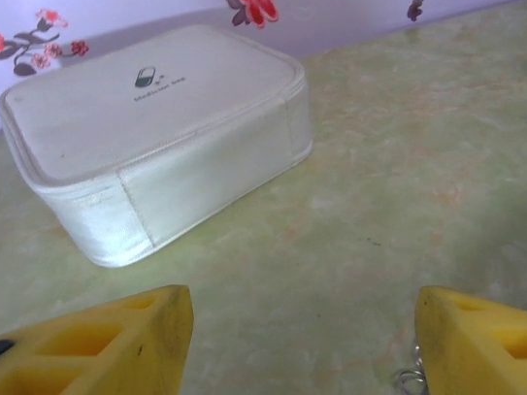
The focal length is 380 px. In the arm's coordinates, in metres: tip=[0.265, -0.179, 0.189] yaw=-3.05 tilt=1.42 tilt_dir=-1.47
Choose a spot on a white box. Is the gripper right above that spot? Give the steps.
White box: pixel (138, 140)
Spot straight below the gripper: below the image
Offset right in the image ≈ -0.137 m
Offset up in the image ≈ 0.189 m
Image right, in the arm's axes = (cos(yaw), sin(yaw)) = (cos(-3.05), sin(-3.05)) = (-0.996, -0.091)
Image up, in the arm's axes = (-sin(yaw), cos(yaw)) = (0.091, -0.996)
Move = offset right × image right + offset up × image up = -0.137 × (-0.996, -0.091) + 0.189 × (0.091, -0.996) = (0.154, -0.176) m
Goal = tip + move = (0.265, -0.179) + (0.154, -0.176) = (0.419, -0.355) m
Length of the move = √(0.154² + (-0.176)²) = 0.234 m
Lined up (within 0.02 m)? 0.234 ≥ 0.02, so no
